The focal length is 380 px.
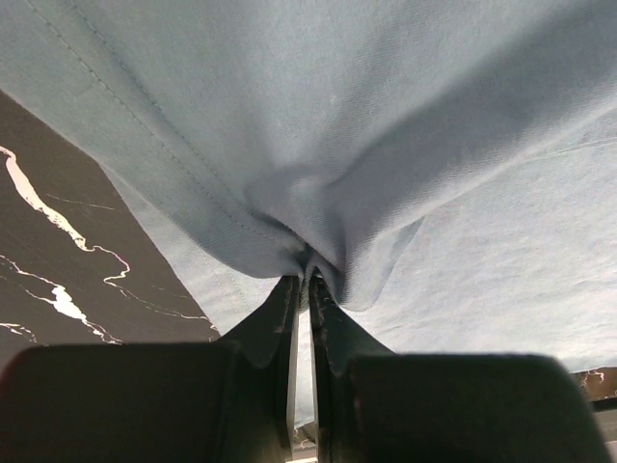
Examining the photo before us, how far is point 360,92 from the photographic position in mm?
119

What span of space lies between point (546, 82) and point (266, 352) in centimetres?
11.7

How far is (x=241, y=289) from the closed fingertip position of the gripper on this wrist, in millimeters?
50

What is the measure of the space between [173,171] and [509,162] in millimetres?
117

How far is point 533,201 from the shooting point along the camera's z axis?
0.527ft

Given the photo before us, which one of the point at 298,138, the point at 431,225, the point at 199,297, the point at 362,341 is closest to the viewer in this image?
the point at 362,341

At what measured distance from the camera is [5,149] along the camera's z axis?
4.97 inches

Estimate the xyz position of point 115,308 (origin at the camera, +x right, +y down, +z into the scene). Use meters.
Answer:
(-0.101, 0.038, 0.193)

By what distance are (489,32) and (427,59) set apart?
19 millimetres

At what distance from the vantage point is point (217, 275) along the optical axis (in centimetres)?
17.9

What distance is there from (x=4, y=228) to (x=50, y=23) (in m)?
0.095

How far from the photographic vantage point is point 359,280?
0.162 m

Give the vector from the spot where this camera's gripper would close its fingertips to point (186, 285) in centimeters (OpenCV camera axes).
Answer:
(-5.9, 0.5, 3.5)

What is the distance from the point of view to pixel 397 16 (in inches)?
4.10

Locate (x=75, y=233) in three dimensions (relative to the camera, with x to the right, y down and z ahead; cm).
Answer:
(-9.8, 0.0, 15.5)

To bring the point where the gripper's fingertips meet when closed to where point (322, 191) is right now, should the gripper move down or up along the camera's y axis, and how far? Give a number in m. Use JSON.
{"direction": "up", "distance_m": 0.036}

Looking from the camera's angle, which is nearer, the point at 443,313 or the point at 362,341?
the point at 362,341

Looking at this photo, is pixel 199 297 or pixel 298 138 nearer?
pixel 298 138

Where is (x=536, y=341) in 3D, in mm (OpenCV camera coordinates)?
(153, 72, 252)

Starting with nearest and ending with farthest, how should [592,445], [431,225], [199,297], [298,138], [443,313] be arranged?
[592,445], [298,138], [431,225], [199,297], [443,313]

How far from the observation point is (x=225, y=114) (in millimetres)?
119

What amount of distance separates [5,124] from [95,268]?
0.237ft

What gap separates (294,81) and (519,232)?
12.6 centimetres

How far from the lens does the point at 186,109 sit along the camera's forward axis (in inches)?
4.59

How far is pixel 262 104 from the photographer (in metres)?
0.118

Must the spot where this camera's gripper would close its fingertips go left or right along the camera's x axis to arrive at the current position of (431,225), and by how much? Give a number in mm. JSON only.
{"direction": "right", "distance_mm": 55}
